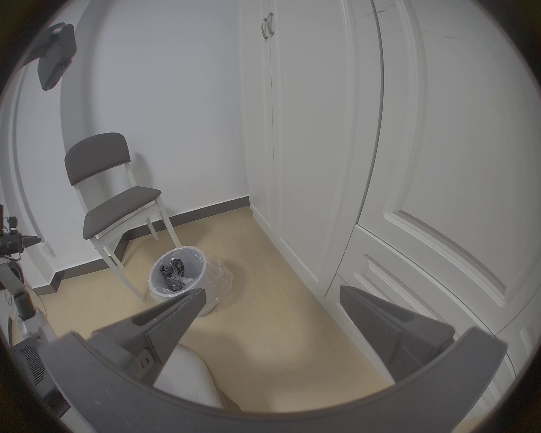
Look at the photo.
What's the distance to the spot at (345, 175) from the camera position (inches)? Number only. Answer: 11.7
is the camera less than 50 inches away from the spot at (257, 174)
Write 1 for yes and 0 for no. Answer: 1
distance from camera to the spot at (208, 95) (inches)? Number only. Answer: 29.7
